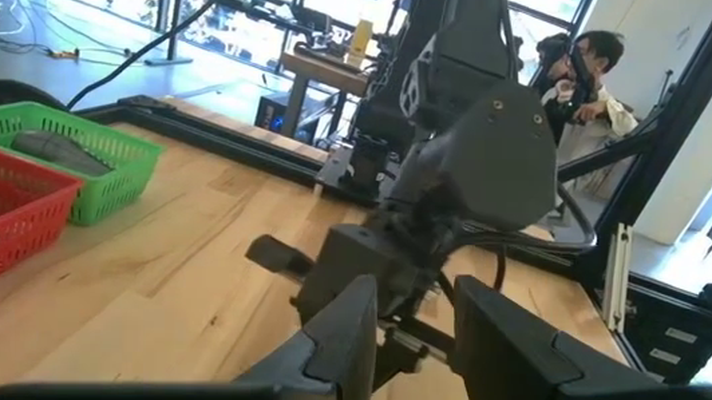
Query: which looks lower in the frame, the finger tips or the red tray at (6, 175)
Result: The finger tips
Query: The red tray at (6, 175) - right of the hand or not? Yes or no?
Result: No
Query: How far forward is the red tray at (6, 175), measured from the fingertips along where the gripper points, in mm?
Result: 245 mm
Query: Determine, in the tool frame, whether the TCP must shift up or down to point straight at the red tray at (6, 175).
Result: Down
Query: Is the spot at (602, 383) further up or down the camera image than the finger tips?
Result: Down
